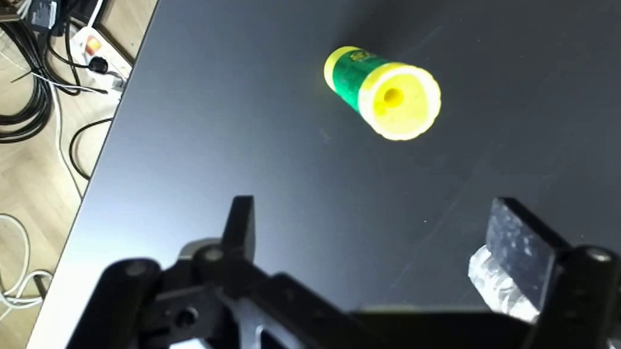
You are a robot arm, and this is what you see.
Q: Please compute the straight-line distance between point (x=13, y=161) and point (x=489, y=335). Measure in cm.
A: 119.7
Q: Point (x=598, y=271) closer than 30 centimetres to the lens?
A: Yes.
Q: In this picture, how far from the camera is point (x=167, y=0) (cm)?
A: 25.8
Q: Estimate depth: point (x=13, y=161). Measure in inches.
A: 40.3
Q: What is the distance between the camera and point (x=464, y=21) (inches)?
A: 11.3
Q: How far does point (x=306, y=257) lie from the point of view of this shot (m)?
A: 0.332
